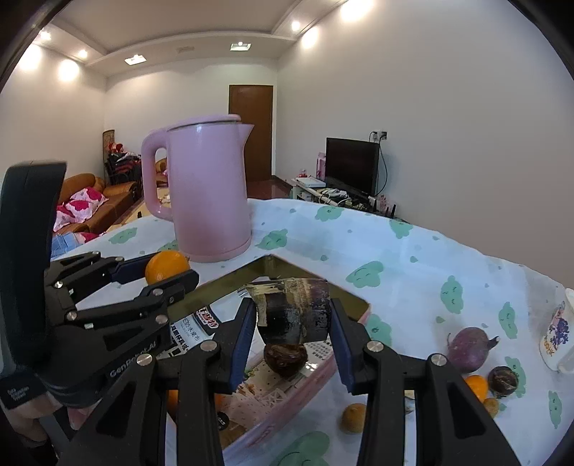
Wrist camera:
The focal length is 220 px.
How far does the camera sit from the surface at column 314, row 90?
2339 millimetres, roughly.
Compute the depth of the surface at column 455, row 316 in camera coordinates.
Roughly 231 millimetres from the viewpoint.
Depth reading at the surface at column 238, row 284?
Depth: 262 millimetres.
